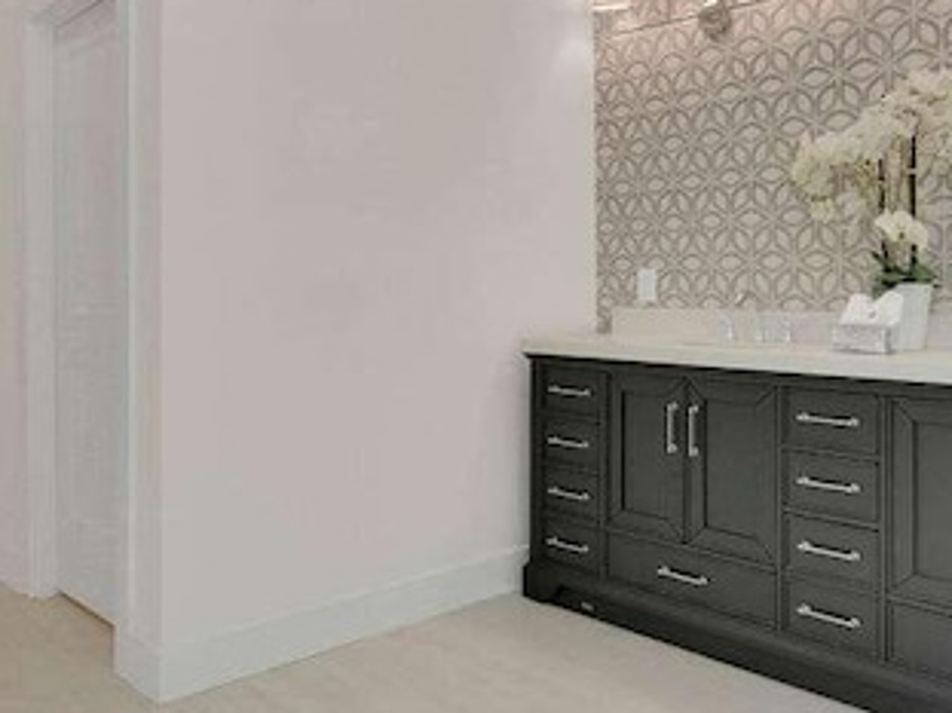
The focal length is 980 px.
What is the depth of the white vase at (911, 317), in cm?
284.2
